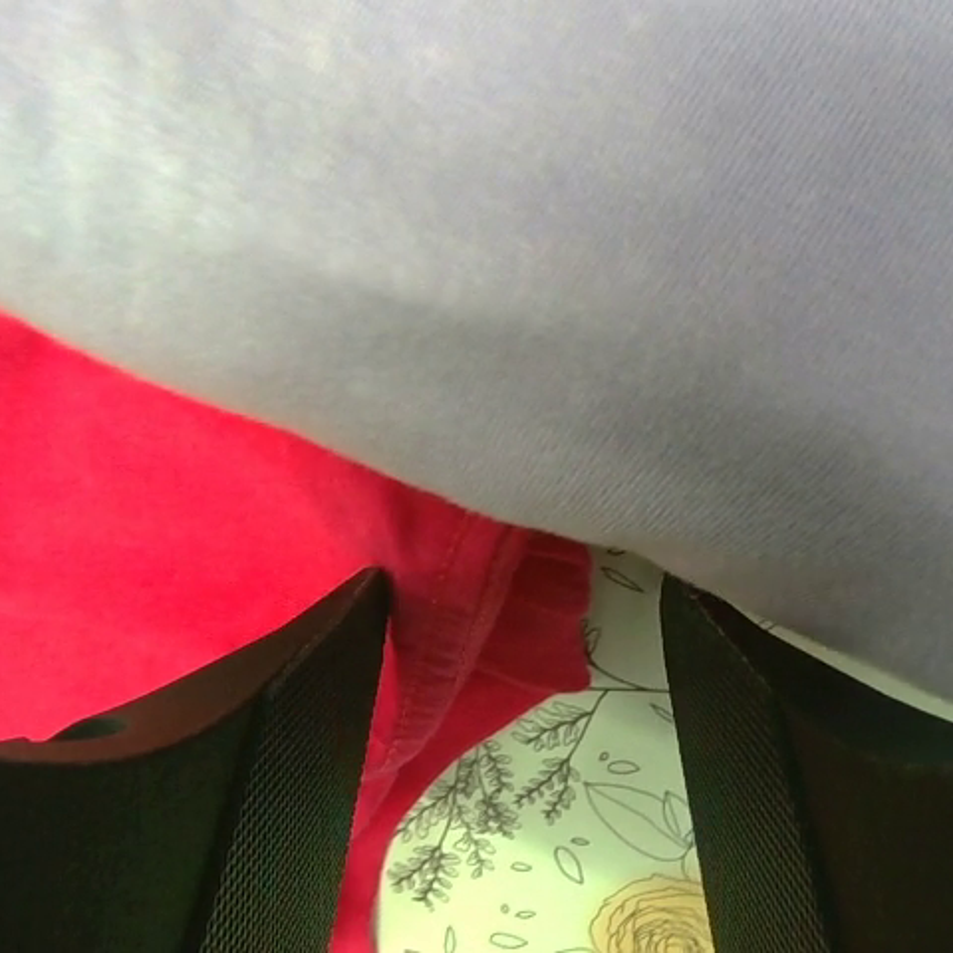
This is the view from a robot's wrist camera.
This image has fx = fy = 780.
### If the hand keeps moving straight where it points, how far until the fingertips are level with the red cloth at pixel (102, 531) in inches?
0.8 inches

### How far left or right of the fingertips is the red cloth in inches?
Left: 3.6 inches

